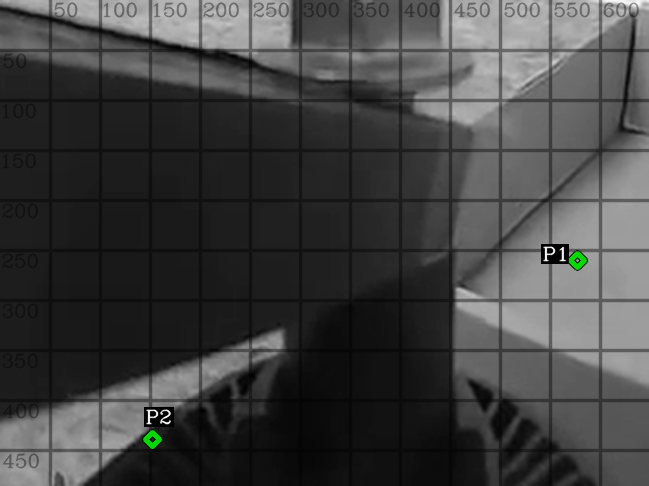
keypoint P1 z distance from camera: 10.2 in.
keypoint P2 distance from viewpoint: 4.2 in.
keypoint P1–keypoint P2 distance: 6.8 in.
